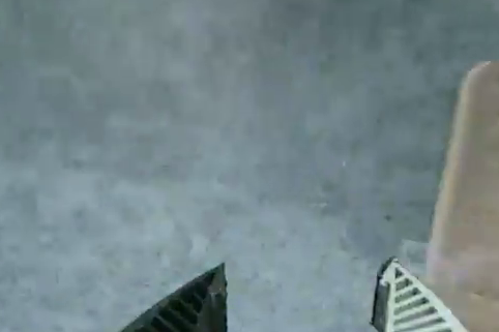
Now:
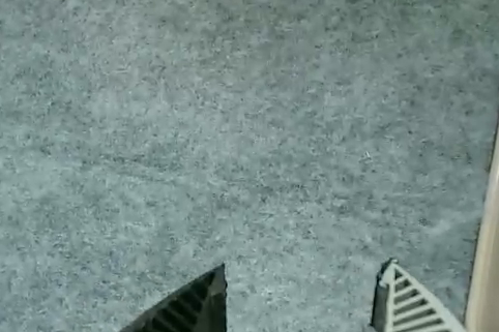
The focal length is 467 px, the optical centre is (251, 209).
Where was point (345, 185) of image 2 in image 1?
[326, 190]
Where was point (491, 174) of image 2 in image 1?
[441, 178]
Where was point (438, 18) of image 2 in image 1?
[404, 37]
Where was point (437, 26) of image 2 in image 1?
[403, 45]
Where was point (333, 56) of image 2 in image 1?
[314, 75]
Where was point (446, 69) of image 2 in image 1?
[409, 86]
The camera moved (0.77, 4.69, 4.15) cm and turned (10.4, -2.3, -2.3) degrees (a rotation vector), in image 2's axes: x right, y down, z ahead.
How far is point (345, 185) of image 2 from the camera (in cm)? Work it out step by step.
In image 1: (326, 190)
Lens distortion: small
Without the rotation = (326, 190) rotated by (-10.4, 2.3, 2.3) degrees = (345, 279)
Parallax in y = 279 − 185 = 94 px
Pixels from centre = 279 − 209 = 70 px
Depth = (focal length × move down − pixels from centre × move ahead) / parallax = (467 × 4.69 − 70 × 4.15) / 94 = (2190.23 − 290.5) / 94 = 1899.73 / 94 = 20.2 cm
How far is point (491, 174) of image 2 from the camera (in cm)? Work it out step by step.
In image 1: (441, 178)
Lens distortion: small
Without the rotation = (441, 178) rotated by (-10.4, 2.3, 2.3) degrees = (464, 271)
Parallax in y = 271 − 174 = 97 px
Pixels from centre = 271 − 209 = 62 px
Depth = (focal length × move down − pixels from centre × move ahead) / parallax = (467 × 4.69 − 62 × 4.15) / 97 = (2190.23 − 257.3) / 97 = 1932.93 / 97 = 19.9 cm
